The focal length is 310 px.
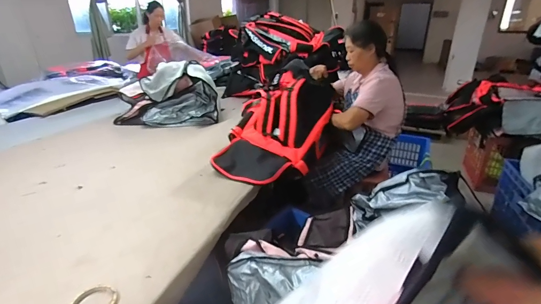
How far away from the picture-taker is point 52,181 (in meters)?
1.14

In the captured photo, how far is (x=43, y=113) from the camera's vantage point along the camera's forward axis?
1774 millimetres

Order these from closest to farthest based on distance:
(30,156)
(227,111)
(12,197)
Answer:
(12,197), (30,156), (227,111)

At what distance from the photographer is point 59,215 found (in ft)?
3.09

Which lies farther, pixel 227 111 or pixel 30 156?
pixel 227 111

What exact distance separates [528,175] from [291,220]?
1.37 metres

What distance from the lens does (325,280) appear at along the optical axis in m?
0.30

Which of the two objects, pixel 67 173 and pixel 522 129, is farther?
pixel 522 129

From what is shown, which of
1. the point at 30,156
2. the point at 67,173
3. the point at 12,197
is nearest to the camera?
the point at 12,197

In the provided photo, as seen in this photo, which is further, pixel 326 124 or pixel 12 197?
pixel 326 124

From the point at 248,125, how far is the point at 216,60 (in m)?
1.37

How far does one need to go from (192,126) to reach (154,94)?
0.27 m

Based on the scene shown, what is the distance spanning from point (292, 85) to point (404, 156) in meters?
1.27

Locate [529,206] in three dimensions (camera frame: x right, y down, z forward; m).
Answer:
(1.142, 0.242, 1.350)

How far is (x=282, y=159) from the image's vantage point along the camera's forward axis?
50.60 inches

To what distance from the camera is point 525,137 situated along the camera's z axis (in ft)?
6.86

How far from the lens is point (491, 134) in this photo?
2265 mm

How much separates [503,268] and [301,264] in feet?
1.76

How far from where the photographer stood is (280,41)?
198.3 centimetres

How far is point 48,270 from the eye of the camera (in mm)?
745

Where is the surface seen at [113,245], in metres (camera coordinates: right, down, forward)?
(-0.413, 0.245, 0.806)

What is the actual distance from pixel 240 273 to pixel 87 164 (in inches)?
35.14

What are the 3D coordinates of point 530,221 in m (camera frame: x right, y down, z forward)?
(1.303, 0.348, 1.538)
